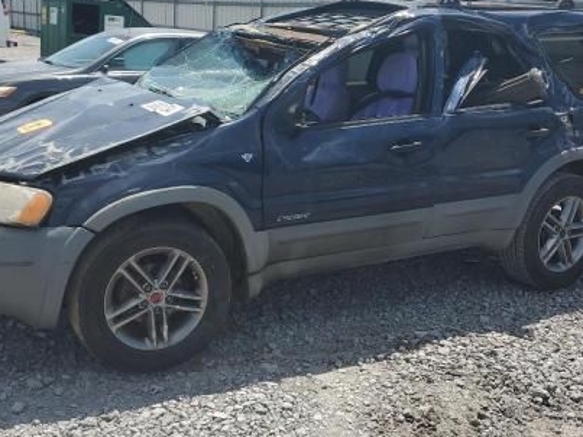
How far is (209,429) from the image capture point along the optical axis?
324 centimetres

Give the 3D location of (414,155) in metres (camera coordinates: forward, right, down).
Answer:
(4.24, 0.69, -0.35)

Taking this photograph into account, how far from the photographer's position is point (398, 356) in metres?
4.01

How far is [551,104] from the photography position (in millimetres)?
4805

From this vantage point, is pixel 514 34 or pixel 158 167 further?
pixel 514 34

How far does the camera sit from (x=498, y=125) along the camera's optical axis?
4.55 m

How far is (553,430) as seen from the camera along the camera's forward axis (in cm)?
344

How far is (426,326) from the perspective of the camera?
14.4 ft

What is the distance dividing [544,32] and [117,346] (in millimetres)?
3369

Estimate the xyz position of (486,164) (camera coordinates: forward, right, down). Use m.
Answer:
(4.55, 1.17, -0.33)

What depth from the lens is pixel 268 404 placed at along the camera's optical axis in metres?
3.46

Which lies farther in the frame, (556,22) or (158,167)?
(556,22)

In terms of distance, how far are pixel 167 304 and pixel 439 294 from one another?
201 cm

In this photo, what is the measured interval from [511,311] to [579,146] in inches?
45.8

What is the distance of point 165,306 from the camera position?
11.8 feet

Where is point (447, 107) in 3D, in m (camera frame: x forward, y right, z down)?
(4.40, 0.91, -0.65)

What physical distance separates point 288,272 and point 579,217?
7.48ft

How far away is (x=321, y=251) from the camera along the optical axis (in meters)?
4.05

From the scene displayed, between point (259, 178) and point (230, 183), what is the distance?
16 cm

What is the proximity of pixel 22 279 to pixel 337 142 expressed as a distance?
1745mm
